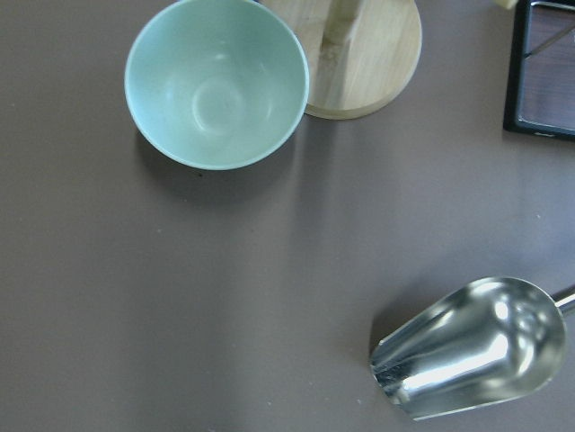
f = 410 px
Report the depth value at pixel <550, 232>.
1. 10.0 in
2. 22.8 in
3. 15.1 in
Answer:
3.
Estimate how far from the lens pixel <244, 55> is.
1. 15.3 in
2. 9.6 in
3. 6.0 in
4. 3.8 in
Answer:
1.
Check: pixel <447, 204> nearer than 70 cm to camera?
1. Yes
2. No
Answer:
1.
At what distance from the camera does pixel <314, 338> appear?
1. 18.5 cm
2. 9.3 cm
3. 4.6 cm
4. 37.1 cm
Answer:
4.
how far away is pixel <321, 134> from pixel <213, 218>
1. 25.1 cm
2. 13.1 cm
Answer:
2.
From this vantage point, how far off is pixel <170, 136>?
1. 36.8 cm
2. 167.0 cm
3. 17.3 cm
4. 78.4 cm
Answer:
1.
